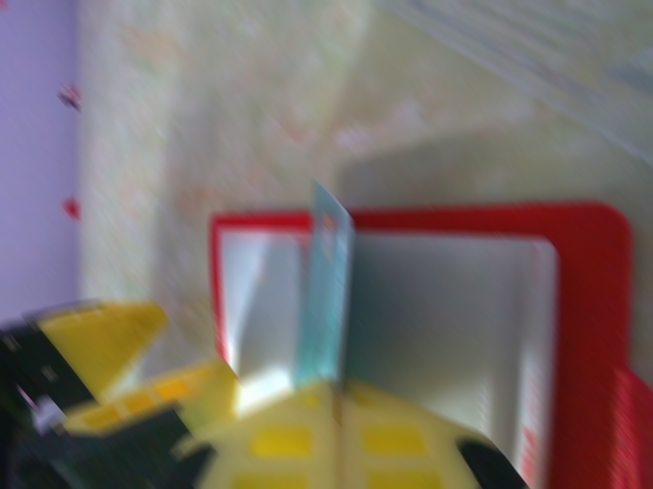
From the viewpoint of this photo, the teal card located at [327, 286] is 11.6 cm away.
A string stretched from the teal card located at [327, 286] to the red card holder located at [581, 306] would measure 6.4 cm.
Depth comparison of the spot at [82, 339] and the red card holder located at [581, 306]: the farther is the spot at [82, 339].
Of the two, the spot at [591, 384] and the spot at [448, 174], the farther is the spot at [448, 174].
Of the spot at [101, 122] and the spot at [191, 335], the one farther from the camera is the spot at [101, 122].
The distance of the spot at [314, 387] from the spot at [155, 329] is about 19.3 cm.
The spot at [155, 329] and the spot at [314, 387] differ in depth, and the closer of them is the spot at [314, 387].
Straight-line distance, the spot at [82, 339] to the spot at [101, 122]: 29.0 cm.
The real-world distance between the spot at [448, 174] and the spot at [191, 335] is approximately 17.9 cm.
